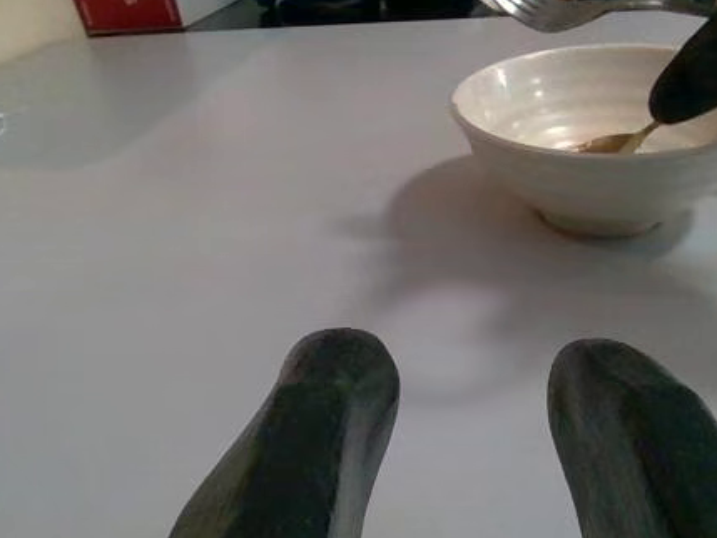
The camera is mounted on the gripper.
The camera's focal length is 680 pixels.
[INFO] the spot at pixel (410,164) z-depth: 42.5 centimeters
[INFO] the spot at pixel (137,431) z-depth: 26.0 centimeters
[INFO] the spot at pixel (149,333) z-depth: 31.3 centimeters
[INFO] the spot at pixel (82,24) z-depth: 90.3 centimeters
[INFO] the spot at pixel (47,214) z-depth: 43.8 centimeters
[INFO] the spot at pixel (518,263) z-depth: 31.6 centimeters
